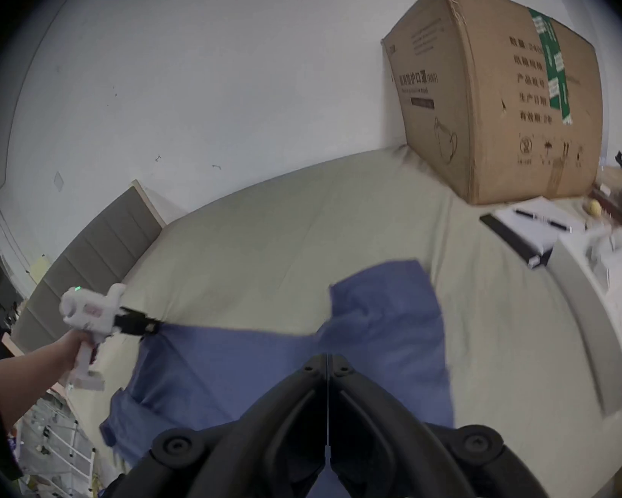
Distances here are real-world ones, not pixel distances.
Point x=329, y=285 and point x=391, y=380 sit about 7.4 inches from each other.
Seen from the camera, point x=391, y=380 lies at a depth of 7.9 inches.
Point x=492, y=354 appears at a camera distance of 7.0 inches.
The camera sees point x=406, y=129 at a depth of 31.4 inches.
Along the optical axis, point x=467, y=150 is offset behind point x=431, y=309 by 4.2 inches.
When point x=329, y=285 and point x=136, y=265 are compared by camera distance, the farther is point x=136, y=265.
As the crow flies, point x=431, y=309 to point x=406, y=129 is 33.8 inches.
